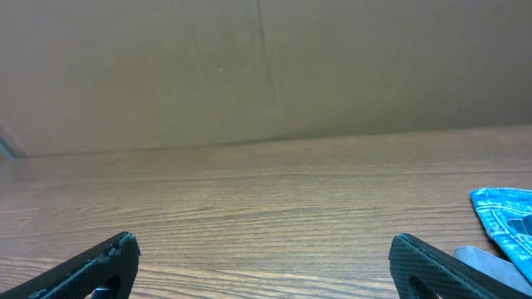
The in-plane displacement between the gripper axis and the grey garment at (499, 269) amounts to 208 mm to the right and 124 mm down.
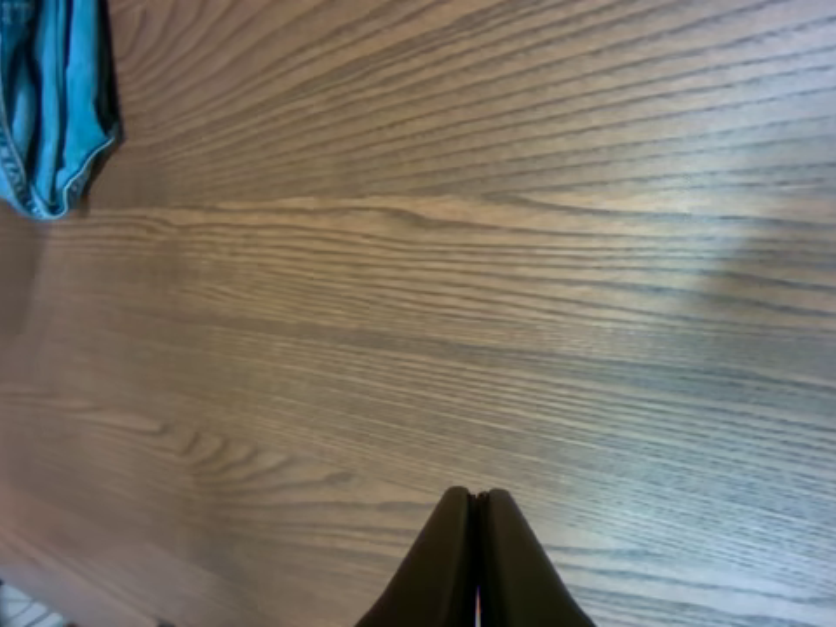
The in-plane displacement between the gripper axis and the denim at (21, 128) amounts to 306 mm to the left and 27 mm up.
